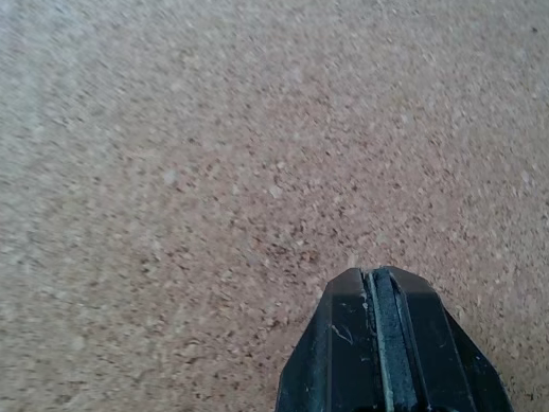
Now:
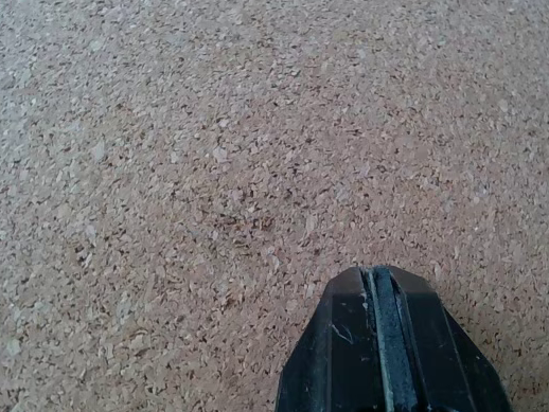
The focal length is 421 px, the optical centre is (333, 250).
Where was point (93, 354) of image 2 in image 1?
[149, 357]
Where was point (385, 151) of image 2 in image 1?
[420, 205]
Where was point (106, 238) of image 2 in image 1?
[170, 254]
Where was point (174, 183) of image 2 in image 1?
[234, 212]
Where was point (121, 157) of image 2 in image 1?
[189, 184]
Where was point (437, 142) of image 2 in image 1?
[466, 202]
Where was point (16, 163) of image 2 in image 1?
[97, 180]
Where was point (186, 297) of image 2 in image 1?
[236, 314]
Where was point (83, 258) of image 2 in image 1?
[147, 270]
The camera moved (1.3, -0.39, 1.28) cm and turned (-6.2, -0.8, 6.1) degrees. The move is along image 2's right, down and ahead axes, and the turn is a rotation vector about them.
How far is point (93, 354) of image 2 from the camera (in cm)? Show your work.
Same point in image 1: (149, 357)
Lens distortion: small
With the camera's turn undone = (149, 357) rotated by (6.2, 0.8, -6.1) degrees = (170, 327)
Disparity in x = 170 - 93 = 77 px
Pixels from centre = 170 - 333 = -163 px
Depth = (focal length * move right - pixels from centre * move ahead) / disparity = (421 * 1.3 - (-163) * 1.28) / 77 = (547.3 - (-208.64)) / 77 = 755.94 / 77 = 9.8 cm
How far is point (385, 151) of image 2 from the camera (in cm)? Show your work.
Same point in image 1: (420, 205)
Lens distortion: small
With the camera's turn undone = (420, 205) rotated by (6.2, 0.8, -6.1) degrees = (420, 148)
Disparity in x = 420 - 385 = 35 px
Pixels from centre = 420 - 333 = 87 px
Depth = (focal length * move right - pixels from centre * move ahead) / disparity = (421 * 1.3 - 87 * 1.28) / 35 = (547.3 - 111.36) / 35 = 435.94 / 35 = 12.5 cm
